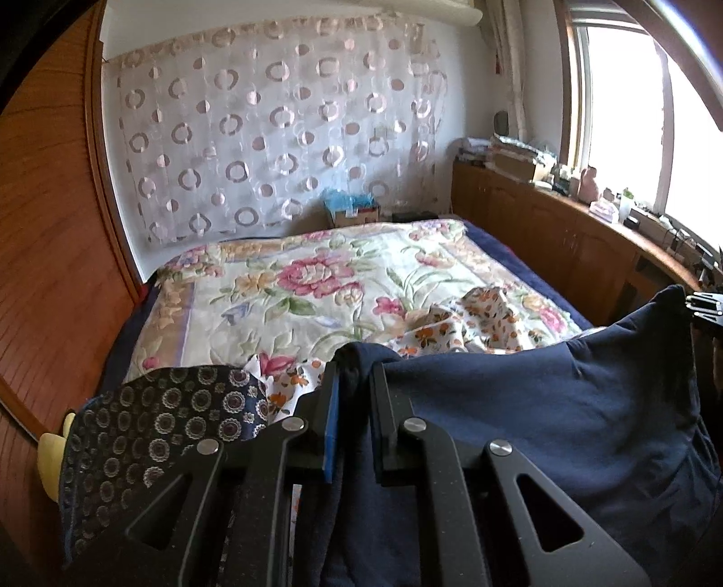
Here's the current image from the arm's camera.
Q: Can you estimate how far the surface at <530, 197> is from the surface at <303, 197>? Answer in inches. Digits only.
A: 55.1
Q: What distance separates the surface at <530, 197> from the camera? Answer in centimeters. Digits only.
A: 128.1
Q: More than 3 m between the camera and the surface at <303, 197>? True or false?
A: false
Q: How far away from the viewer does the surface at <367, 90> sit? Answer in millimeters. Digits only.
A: 1386
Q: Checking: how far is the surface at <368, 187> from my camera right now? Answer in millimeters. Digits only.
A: 1780
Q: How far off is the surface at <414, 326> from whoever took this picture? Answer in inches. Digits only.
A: 28.2
